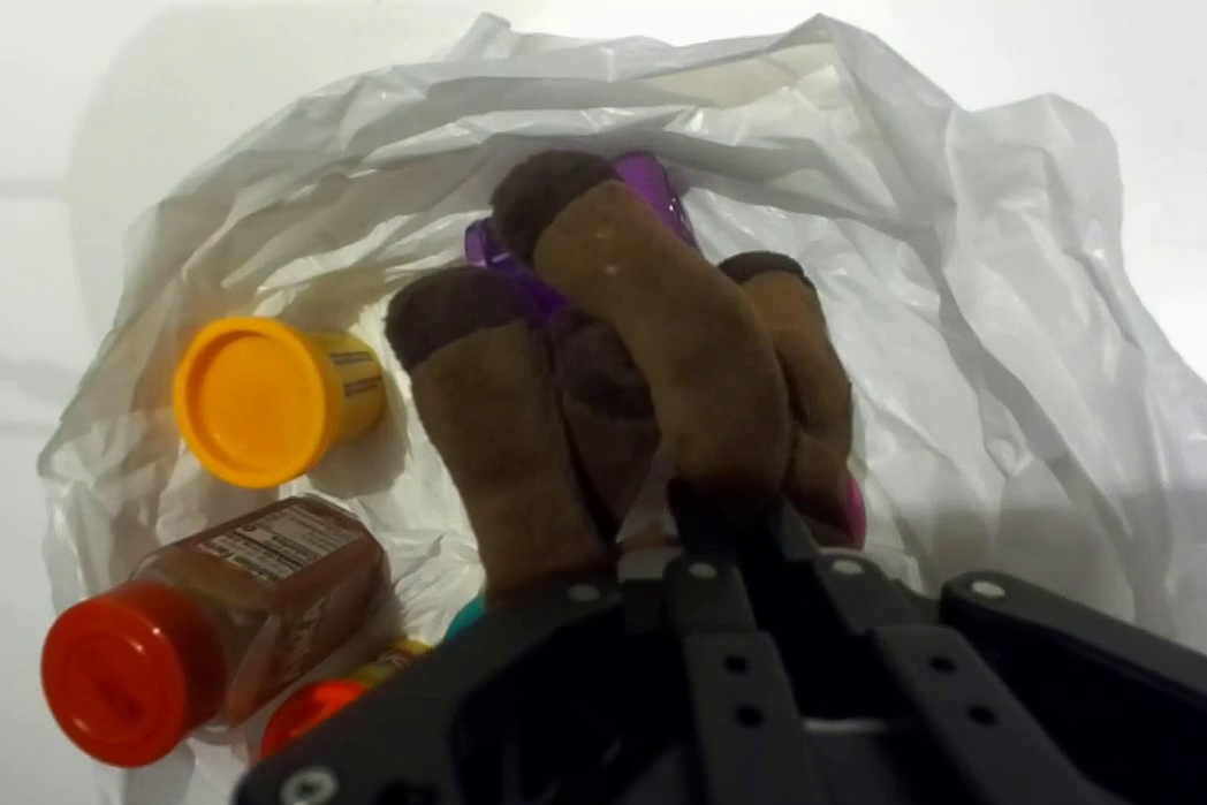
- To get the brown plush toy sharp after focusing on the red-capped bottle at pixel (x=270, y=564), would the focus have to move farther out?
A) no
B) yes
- A
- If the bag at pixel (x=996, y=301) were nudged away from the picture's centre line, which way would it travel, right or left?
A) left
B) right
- B
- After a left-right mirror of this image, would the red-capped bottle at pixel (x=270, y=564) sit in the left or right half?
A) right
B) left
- A
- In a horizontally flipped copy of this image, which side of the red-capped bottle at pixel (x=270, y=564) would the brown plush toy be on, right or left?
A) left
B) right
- A
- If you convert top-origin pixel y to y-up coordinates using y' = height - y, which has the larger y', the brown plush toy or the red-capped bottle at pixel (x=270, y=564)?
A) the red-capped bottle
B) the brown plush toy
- B
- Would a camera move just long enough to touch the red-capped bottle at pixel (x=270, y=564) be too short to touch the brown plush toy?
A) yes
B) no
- B
